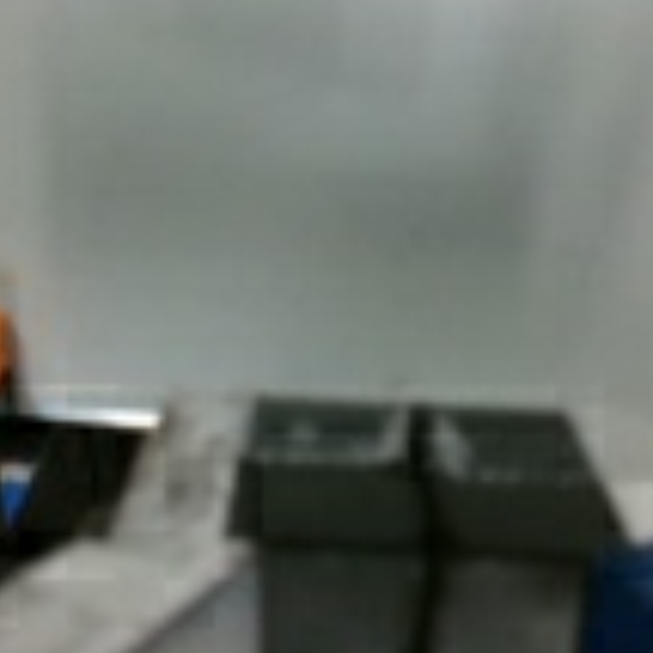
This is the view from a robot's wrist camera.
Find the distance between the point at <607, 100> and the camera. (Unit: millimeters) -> About 173 millimetres.
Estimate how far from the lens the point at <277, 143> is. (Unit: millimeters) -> About 180 millimetres.
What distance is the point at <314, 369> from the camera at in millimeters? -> About 205 millimetres.
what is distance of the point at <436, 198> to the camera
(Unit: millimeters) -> About 184 millimetres.
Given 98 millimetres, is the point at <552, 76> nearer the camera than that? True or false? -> False.
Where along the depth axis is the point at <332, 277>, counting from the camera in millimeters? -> About 194 millimetres.
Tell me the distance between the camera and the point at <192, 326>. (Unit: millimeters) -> About 201 millimetres.
